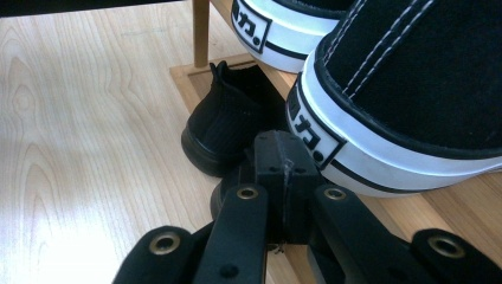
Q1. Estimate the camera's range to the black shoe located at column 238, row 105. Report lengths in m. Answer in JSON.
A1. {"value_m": 0.223}

